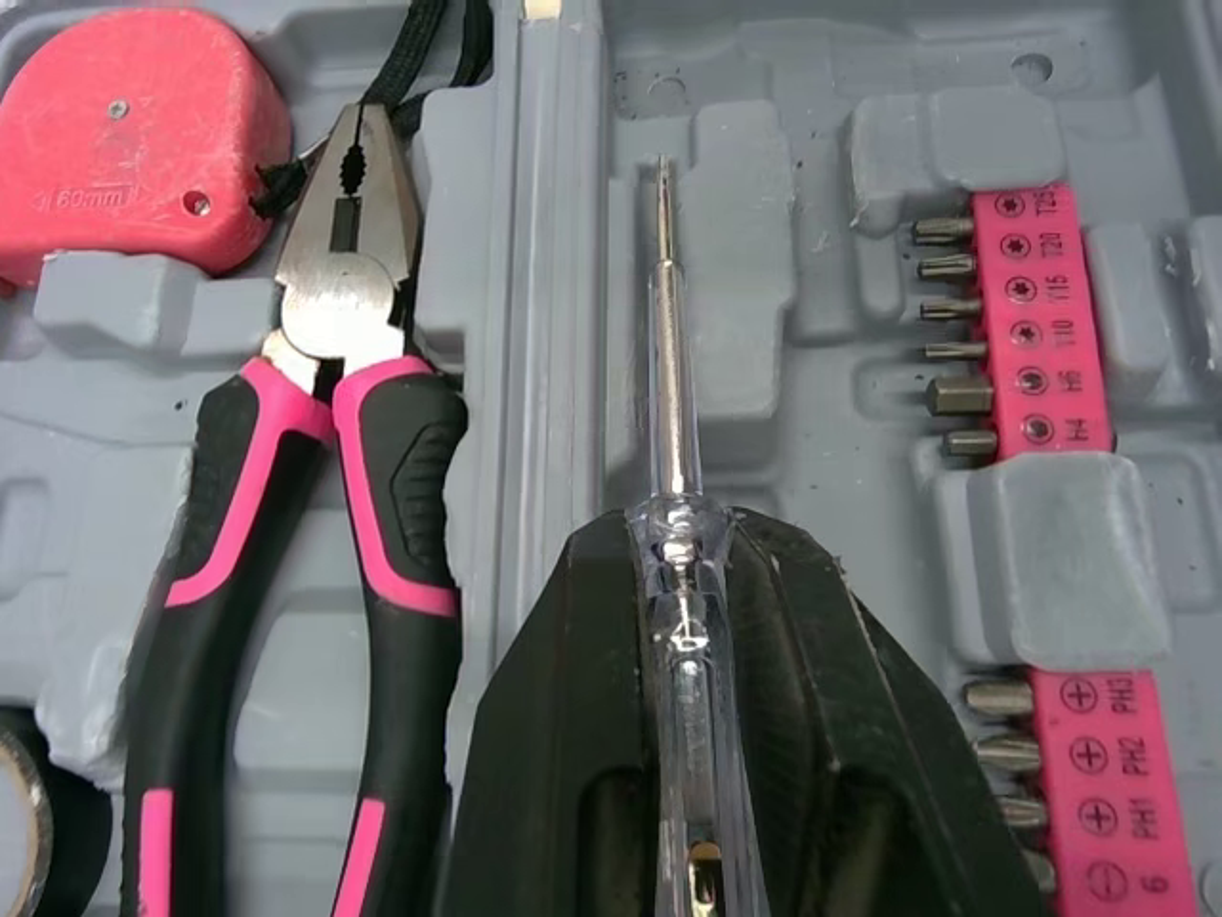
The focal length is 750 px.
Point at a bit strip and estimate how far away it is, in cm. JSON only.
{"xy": [1074, 428], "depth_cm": 11.3}
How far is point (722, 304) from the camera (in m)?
0.125
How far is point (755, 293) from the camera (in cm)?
12.5
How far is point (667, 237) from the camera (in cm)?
12.7
